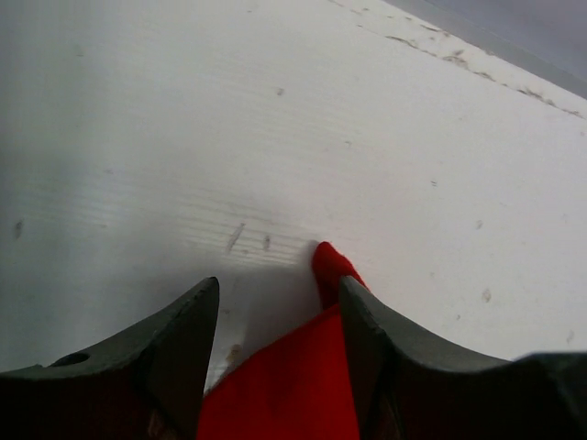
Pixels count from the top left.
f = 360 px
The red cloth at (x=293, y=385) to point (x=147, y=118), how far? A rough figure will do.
About 14cm.
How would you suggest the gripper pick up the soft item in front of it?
Close the fingers firmly on a raised fold and lift slowly so the fabric doesn't slip out.
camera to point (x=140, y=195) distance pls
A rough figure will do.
About 15cm.
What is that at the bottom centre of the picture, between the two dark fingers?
A piece of red fabric
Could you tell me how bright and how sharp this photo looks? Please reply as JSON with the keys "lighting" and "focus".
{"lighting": "dim", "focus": "slightly soft"}
